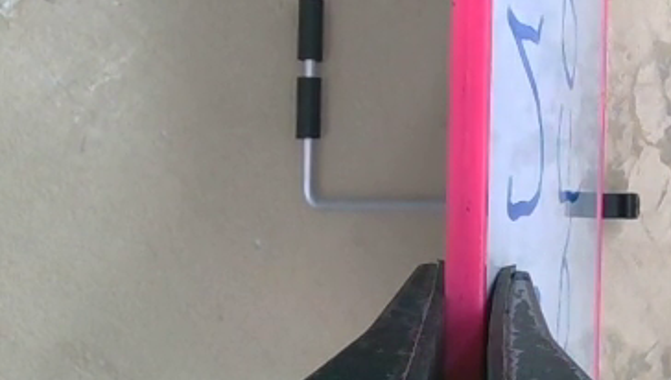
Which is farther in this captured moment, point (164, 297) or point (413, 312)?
point (164, 297)

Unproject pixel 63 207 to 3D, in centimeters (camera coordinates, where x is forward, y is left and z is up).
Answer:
(32.2, 9.7, -0.6)

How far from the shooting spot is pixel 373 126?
360 mm

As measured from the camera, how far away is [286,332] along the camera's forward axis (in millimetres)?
352

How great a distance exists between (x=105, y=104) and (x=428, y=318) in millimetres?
238

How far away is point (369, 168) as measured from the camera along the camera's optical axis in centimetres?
36.0

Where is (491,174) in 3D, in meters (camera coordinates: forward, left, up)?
(0.125, -0.025, 0.002)

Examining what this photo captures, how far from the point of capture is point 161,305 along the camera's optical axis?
335 mm

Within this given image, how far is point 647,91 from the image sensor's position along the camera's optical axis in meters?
0.412

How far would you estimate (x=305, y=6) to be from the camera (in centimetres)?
34.5

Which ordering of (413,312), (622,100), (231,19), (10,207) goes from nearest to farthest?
(413,312)
(10,207)
(231,19)
(622,100)

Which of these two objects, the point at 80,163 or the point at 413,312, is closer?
the point at 413,312

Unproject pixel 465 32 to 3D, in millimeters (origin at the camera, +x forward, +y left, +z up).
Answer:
(121, -20, 25)

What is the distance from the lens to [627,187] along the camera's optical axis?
1.346 ft

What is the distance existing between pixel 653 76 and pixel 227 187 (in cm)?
23.7

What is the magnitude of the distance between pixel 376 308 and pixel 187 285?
8.3cm

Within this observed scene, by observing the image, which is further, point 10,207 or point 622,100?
point 622,100

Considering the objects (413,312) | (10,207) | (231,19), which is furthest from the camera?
(231,19)

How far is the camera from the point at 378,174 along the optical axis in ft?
1.187

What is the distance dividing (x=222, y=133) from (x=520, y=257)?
0.691 feet

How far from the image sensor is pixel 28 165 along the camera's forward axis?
31.8 cm

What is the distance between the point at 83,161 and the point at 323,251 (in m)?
0.101

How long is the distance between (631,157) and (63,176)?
273 millimetres
